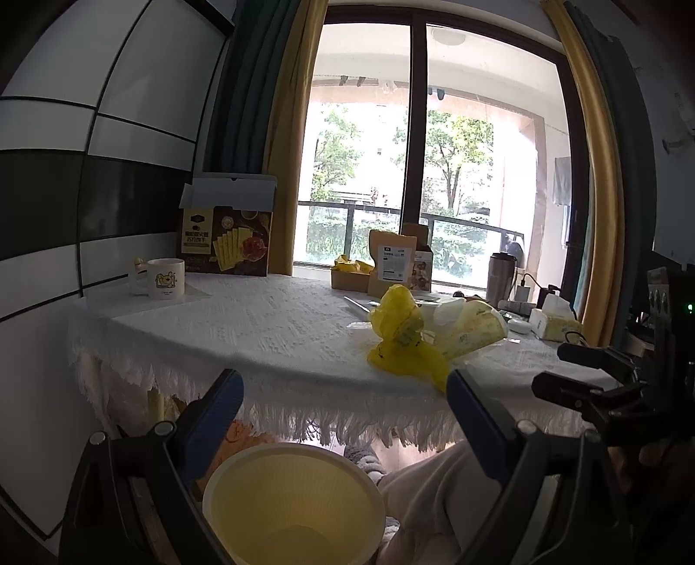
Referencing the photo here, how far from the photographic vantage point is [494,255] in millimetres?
720

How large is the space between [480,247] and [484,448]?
2.719 metres

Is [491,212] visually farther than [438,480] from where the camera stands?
Yes

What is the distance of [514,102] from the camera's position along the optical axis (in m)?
1.663

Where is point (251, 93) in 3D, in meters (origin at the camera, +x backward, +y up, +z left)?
(-0.753, 0.775, 0.348)

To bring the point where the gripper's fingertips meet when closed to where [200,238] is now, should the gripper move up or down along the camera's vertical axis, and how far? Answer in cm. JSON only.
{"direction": "up", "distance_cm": 22.7}

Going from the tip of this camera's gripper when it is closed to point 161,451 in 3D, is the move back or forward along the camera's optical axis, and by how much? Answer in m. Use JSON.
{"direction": "back", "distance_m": 0.075}

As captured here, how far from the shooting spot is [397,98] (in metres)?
1.757

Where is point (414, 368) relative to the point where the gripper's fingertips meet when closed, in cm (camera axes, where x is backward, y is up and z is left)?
(-20.1, -5.8, -9.3)

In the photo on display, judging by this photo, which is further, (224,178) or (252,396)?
(224,178)

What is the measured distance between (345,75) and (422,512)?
2496 millimetres

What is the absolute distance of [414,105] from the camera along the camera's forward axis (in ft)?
2.879

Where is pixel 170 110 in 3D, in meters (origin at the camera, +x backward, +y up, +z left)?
(-0.635, 0.679, 0.629)

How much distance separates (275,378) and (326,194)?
247.6 cm

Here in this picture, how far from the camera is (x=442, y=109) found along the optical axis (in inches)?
80.04

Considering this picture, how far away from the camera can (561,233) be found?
1.633 m

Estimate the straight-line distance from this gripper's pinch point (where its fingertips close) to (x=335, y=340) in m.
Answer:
0.314

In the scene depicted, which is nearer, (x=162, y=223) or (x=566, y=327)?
(x=566, y=327)

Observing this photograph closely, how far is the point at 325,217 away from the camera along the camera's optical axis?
8.442 feet

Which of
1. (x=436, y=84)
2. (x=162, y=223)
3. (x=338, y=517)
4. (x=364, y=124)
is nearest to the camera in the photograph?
(x=338, y=517)

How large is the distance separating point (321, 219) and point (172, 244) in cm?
185.8

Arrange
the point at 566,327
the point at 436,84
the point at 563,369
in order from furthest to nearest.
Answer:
1. the point at 436,84
2. the point at 566,327
3. the point at 563,369

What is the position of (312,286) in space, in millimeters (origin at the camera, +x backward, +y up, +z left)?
(-813, 32, 92)

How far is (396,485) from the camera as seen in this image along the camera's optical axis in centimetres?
41.4

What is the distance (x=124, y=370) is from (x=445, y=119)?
297.4cm

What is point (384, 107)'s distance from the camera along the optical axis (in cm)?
202.7

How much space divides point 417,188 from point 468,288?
182.2 cm
